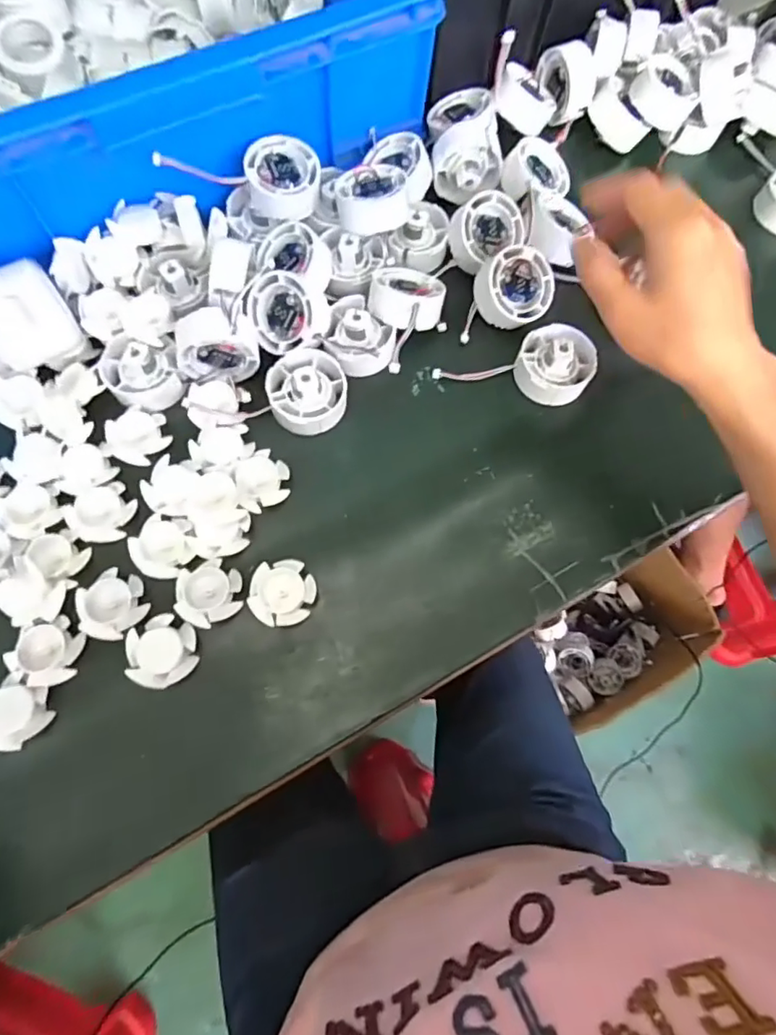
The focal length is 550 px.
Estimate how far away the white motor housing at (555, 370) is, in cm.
40.1
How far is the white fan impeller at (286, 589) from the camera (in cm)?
34.3
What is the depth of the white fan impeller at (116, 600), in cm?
33.6
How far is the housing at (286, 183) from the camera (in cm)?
40.7
